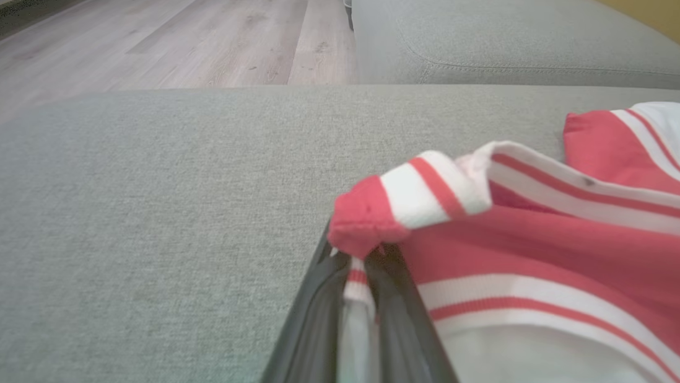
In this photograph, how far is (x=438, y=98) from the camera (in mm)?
256

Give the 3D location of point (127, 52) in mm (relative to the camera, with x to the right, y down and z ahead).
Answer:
(-923, -602, 1325)

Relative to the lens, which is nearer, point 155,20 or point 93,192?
point 93,192

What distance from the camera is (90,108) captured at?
269mm

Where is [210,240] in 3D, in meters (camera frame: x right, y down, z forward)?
(-0.062, 0.024, 0.147)

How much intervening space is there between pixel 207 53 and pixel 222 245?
1415 mm

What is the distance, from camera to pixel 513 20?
0.47 metres

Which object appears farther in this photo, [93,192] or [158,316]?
[93,192]

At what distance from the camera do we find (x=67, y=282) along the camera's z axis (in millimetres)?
135

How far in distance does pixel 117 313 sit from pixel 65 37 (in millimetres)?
2037

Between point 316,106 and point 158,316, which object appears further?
point 316,106

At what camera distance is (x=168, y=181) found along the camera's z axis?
0.591ft

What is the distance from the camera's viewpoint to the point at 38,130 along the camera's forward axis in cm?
24.2

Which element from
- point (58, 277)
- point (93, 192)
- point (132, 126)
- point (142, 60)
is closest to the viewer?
point (58, 277)

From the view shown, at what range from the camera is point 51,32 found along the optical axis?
5.094 feet

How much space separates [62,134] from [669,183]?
39.9 centimetres

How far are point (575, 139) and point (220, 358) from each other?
226 mm

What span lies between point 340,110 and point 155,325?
0.598 ft

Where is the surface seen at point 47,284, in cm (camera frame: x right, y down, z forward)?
(-13.1, 4.2, 13.5)

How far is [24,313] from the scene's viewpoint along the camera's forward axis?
126 millimetres

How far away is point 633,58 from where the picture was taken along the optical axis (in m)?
0.42

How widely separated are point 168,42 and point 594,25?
62.32 inches

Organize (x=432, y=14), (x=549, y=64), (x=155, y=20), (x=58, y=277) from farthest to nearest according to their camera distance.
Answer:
(x=155, y=20) > (x=432, y=14) > (x=549, y=64) > (x=58, y=277)
